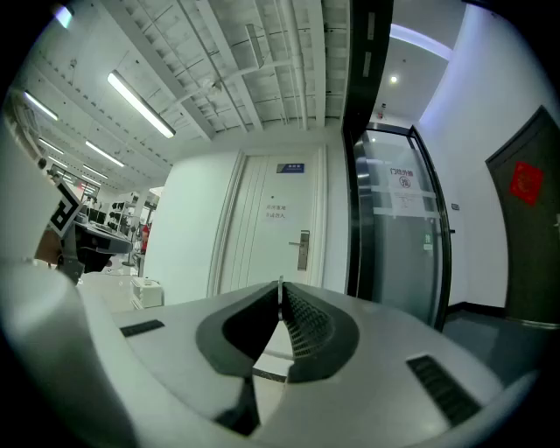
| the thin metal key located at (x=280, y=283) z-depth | 10.2 centimeters |
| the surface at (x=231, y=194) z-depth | 136.0 centimeters |
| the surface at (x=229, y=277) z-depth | 111.0 centimeters |
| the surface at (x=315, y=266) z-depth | 100.1 centimeters |
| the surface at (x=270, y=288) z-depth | 9.3 centimeters |
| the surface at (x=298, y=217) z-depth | 119.9 centimeters |
